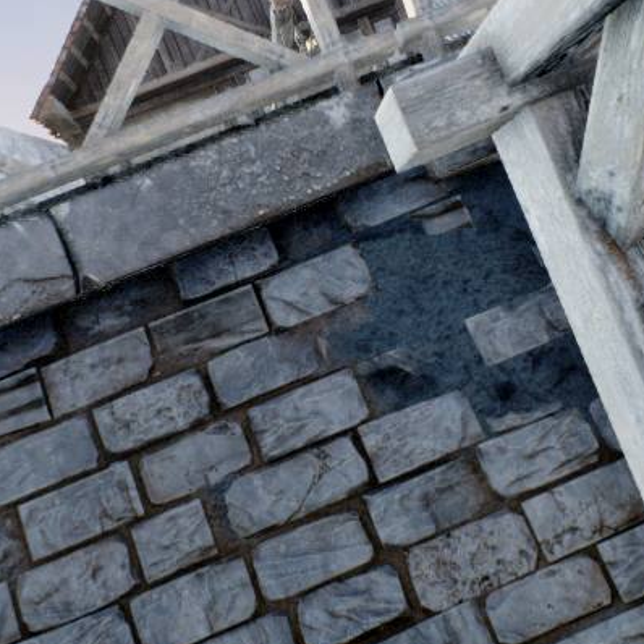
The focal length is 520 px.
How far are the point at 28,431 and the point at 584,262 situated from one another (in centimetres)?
219

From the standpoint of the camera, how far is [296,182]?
2.07 meters

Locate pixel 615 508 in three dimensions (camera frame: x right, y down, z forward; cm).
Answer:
(116, 73, 217)

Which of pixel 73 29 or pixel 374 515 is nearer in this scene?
pixel 374 515

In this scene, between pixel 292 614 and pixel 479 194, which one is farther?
pixel 479 194

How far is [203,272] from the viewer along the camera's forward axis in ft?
7.41

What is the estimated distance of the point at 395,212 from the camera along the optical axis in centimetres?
229

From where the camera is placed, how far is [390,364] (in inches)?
87.4

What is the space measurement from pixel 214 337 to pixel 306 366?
0.42 m

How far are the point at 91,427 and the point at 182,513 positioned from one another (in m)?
0.52

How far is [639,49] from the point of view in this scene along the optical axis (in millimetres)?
1025

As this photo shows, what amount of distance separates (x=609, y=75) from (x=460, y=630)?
1990mm

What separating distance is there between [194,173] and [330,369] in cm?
99

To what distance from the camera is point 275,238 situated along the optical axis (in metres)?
2.27

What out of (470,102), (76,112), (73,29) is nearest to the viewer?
(470,102)

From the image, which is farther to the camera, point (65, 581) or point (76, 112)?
point (76, 112)

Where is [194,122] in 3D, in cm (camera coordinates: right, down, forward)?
(-54, -85, 209)

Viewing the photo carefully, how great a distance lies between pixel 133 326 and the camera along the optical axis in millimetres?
2233

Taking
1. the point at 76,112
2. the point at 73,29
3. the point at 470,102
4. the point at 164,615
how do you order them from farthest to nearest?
the point at 76,112 → the point at 73,29 → the point at 164,615 → the point at 470,102

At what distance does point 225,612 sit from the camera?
212cm

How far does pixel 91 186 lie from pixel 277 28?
5922mm

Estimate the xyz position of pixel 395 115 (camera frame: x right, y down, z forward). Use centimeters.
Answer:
(20, -58, 142)

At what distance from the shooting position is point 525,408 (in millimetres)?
2203
